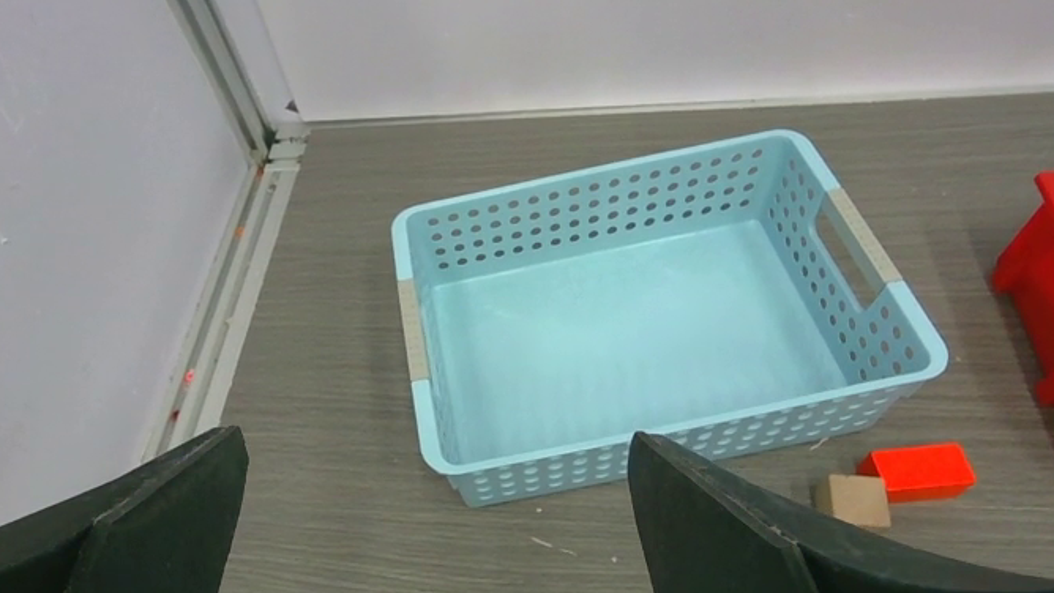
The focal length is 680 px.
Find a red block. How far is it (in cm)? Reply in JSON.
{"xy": [922, 470], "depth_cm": 39.5}
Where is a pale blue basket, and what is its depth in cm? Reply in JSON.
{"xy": [630, 300], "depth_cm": 51.5}
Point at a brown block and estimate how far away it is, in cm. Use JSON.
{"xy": [848, 494], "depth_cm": 39.1}
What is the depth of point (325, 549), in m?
0.450
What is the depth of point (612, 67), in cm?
62.5
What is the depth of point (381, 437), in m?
0.489
